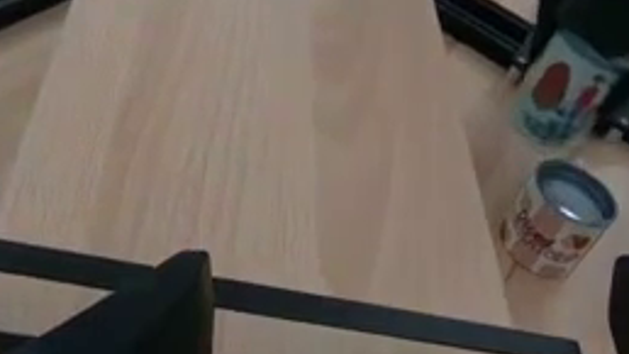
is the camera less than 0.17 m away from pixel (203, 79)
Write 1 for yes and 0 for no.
0
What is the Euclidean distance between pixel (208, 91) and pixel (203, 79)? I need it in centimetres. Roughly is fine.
1 cm
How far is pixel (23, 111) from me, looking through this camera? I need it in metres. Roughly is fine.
0.52 m
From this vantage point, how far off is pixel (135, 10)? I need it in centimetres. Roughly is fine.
38 cm
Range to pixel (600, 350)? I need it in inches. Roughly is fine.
21 in
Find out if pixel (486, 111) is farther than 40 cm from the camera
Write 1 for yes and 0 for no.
1
